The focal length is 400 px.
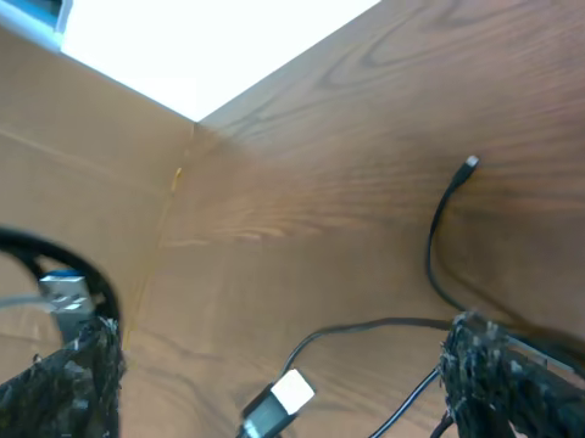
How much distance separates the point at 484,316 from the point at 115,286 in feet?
2.62

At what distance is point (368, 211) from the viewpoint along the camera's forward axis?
44.5 cm

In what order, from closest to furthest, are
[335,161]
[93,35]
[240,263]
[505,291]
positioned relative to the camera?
1. [505,291]
2. [335,161]
3. [240,263]
4. [93,35]

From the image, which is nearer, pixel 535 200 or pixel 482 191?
pixel 535 200

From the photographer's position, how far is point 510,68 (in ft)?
1.22

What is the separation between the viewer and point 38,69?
82.3cm

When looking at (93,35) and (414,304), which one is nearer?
(414,304)

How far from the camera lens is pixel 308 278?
1.581 feet

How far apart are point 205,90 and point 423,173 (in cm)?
64.6

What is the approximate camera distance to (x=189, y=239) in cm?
81.0

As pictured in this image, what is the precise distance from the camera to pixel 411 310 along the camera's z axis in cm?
36.2

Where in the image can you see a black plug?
(280, 405)

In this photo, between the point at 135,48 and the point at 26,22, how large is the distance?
0.853ft

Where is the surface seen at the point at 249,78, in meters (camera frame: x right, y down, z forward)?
(-0.091, -0.293, 0.818)

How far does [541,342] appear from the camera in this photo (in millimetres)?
278

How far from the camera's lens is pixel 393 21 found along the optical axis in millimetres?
530

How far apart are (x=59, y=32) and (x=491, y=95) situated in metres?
0.88

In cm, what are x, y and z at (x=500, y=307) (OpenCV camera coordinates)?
(15.6, 6.7, 30.6)
